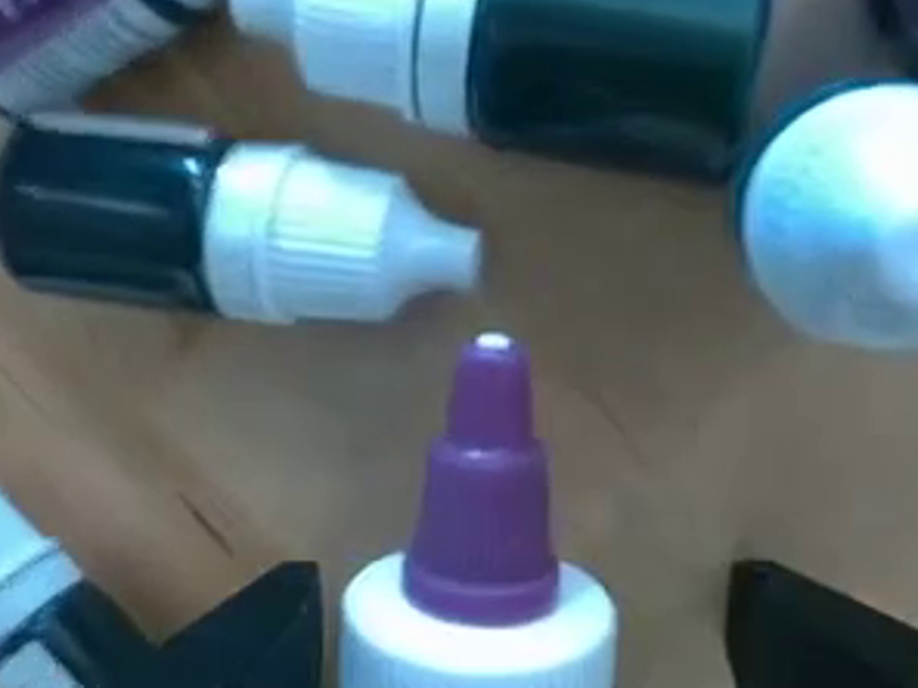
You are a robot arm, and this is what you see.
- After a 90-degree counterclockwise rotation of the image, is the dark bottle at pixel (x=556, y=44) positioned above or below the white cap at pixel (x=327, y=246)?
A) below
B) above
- B
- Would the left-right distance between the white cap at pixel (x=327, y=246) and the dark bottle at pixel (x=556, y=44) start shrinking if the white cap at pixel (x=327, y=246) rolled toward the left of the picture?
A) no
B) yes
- A
